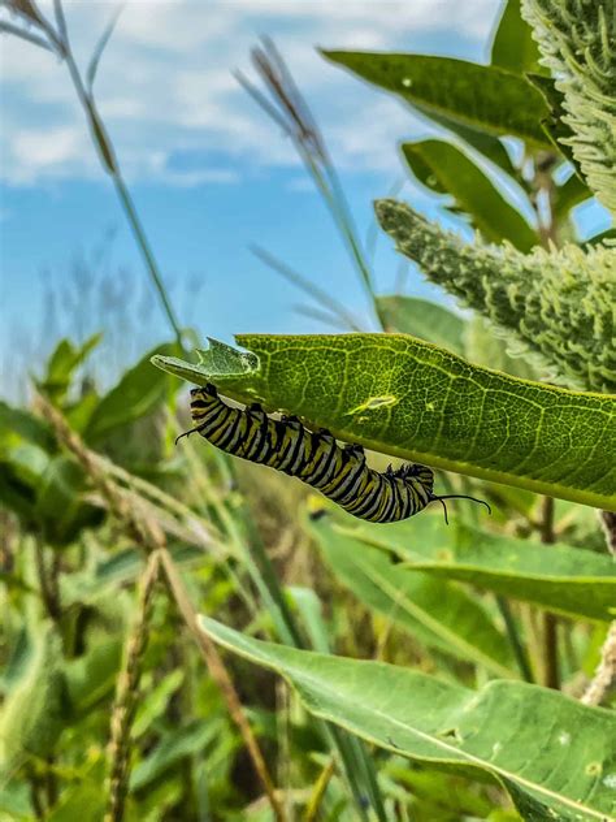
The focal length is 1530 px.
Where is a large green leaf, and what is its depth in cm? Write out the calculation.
Position in the image: (455, 90)
Endpoints: (325, 51), (546, 116)
Apparent size = √((546 − 325)² + (116 − 51)²) = 230 px
Actual size ≈ 7.0 cm
Distance = focal length × actual size / apparent size = 1530 × 7.0 / 230 = 46.6 cm
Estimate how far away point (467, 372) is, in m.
0.33
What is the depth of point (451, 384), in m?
0.33
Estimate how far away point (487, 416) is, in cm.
33.8
